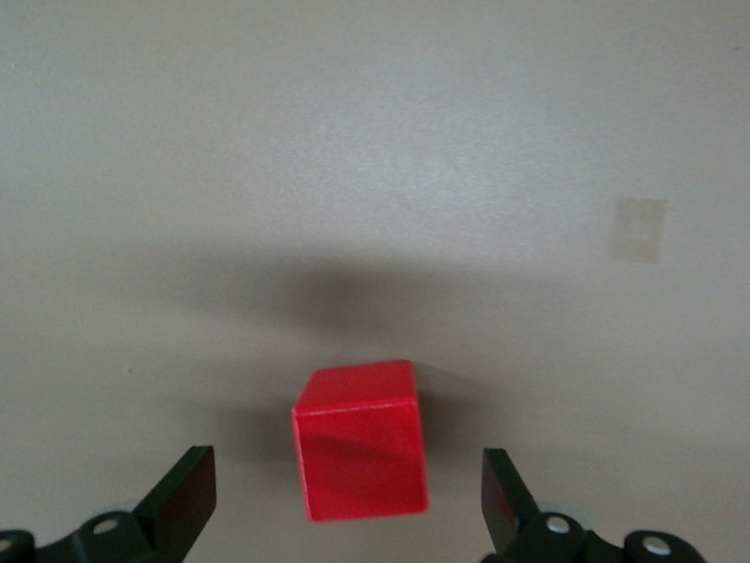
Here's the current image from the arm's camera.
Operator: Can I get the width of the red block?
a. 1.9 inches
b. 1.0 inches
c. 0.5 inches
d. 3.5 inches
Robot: a.
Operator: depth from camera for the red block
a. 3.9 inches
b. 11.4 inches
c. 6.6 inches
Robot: c.
